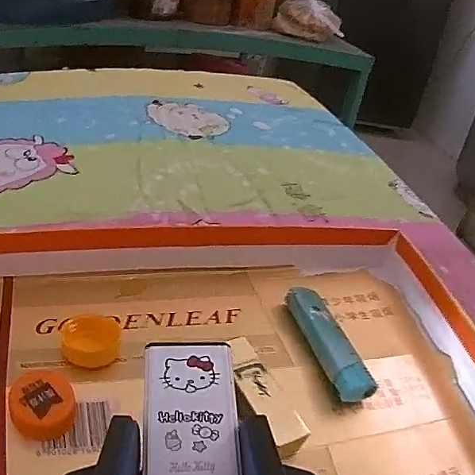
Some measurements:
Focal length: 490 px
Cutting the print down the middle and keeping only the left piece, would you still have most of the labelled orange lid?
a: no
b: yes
b
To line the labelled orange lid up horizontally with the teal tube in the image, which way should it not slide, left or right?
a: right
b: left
b
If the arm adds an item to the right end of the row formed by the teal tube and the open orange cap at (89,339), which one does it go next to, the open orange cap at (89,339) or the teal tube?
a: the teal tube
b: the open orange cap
a
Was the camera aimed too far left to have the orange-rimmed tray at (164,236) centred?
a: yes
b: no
b
